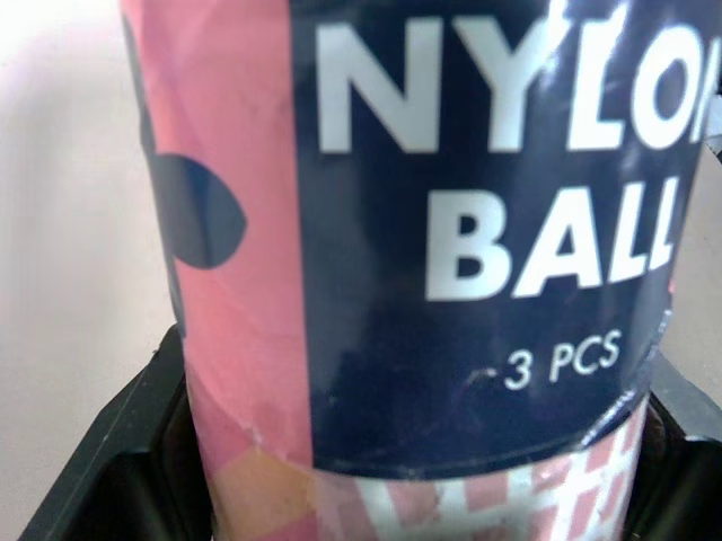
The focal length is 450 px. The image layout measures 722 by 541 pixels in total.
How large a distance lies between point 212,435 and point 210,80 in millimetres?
43

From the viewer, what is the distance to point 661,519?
6.1cm

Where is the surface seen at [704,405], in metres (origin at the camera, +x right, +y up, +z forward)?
(0.047, -0.018, 0.061)

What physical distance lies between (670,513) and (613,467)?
13 millimetres

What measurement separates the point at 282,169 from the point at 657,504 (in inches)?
2.63

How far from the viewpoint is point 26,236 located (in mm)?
144

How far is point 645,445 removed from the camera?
62 millimetres

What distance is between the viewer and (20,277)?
0.447ft

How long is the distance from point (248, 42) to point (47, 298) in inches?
5.05

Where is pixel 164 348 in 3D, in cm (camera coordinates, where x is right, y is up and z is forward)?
(-3.2, -1.2, 7.0)

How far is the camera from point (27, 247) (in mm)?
142

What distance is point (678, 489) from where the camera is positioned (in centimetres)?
5.9

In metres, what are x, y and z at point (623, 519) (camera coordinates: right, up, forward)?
(0.037, -0.035, 0.062)

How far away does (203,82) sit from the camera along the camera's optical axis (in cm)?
4.5

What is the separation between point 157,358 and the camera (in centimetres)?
6.9

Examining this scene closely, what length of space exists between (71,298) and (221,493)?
10.4 centimetres

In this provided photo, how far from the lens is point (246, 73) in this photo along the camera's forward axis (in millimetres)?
43
